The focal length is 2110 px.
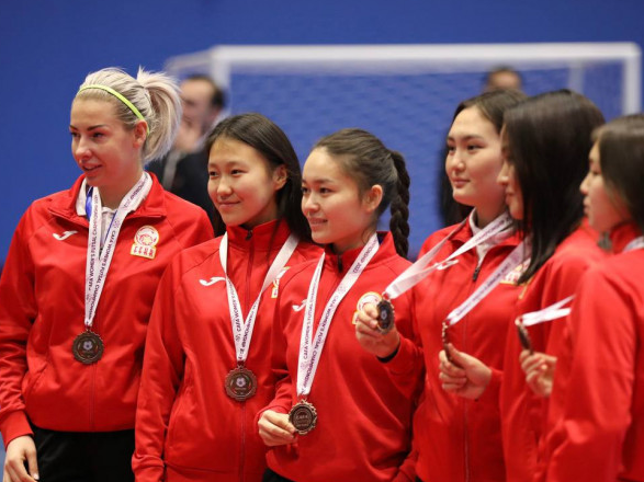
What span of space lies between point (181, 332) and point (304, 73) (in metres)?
12.4

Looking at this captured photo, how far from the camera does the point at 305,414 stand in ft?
18.7

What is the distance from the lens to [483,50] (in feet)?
52.7

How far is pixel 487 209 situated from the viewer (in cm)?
547

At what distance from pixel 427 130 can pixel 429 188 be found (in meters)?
0.54

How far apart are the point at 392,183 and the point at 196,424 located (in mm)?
933

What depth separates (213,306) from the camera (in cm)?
615

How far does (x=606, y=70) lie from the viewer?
1736cm

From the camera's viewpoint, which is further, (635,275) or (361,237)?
(361,237)

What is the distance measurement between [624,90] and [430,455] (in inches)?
446

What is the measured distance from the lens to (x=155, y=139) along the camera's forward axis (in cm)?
676

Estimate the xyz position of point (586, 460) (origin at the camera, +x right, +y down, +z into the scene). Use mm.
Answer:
(519, 432, 4142)

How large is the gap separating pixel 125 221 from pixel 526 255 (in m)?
1.72

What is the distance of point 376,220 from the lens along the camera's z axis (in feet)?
20.5

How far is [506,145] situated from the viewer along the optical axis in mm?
4962

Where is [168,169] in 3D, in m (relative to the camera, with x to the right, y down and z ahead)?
(-0.82, -0.39, 11.33)

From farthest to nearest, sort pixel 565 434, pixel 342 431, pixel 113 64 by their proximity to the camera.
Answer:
pixel 113 64 > pixel 342 431 > pixel 565 434

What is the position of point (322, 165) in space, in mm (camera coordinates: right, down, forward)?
(0, -214, 6012)

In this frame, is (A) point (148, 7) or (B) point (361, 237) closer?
(B) point (361, 237)

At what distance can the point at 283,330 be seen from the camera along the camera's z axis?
608cm

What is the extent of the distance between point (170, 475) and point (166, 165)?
214 inches

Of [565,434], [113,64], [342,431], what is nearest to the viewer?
[565,434]
